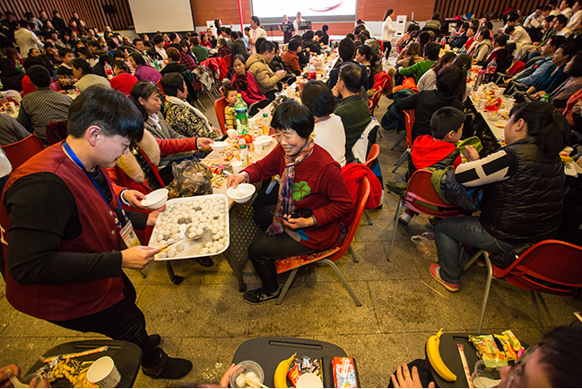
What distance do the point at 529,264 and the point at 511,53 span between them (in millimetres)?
7288

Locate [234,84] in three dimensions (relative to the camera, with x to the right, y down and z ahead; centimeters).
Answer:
(-90, -174, 420)

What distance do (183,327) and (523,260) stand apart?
2.32 meters

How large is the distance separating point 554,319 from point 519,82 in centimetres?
429

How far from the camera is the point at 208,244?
1468 millimetres

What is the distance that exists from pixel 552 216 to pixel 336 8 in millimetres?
15656

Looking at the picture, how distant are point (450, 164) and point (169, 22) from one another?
58.5 feet

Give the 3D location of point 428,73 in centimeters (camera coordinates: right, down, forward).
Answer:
(211, -186, 405)

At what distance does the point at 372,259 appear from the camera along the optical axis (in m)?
2.55

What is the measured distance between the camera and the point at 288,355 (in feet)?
3.58

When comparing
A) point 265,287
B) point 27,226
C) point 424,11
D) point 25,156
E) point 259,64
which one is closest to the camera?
point 27,226

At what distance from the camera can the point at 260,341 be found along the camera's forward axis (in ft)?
3.72

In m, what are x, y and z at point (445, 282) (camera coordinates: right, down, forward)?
(1.31, 0.75, 2.23)

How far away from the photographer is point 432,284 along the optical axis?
2.29 m

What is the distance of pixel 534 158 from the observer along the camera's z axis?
5.25 ft

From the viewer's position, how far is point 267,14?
14.2 meters

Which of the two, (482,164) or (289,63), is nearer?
(482,164)

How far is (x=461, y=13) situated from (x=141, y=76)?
16.0m

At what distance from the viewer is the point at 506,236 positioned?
181cm

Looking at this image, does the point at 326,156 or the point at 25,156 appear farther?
the point at 25,156

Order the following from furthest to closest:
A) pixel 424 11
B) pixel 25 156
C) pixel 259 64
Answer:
pixel 424 11 → pixel 259 64 → pixel 25 156

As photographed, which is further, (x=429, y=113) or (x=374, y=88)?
(x=374, y=88)

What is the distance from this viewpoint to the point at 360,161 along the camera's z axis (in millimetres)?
2594
